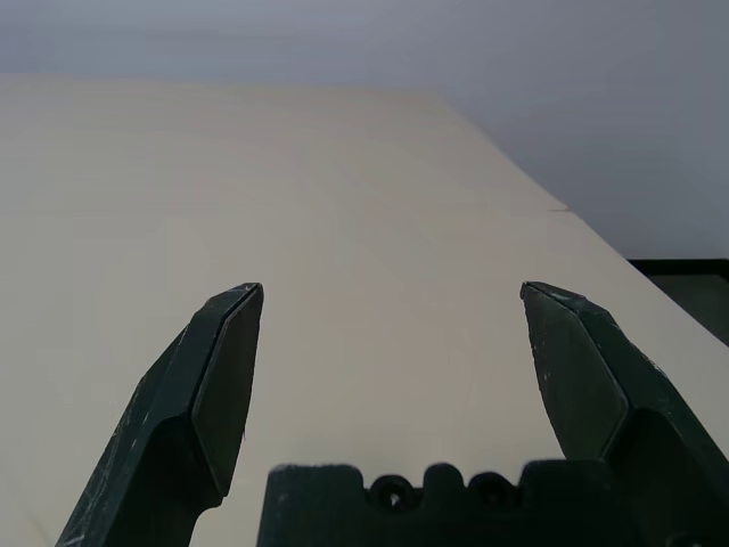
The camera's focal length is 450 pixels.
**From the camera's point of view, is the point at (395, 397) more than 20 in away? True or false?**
False

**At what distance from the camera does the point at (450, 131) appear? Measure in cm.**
Depth: 70.2 cm.

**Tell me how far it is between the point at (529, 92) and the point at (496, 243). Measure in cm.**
Close to 66.2 cm.

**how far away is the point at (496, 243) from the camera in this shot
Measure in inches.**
The camera is 15.8 in from the point at (496, 243).

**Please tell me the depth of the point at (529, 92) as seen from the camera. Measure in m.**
0.918 m from the camera.

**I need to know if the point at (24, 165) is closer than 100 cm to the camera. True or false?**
True

